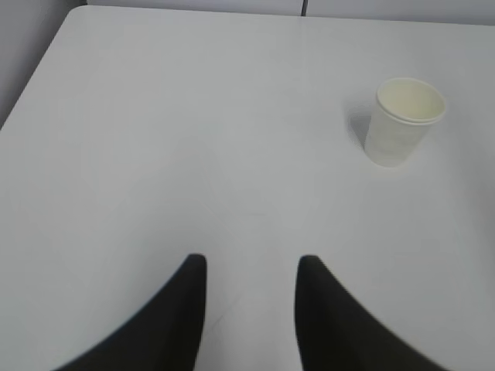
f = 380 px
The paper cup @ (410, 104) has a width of 2.5in.
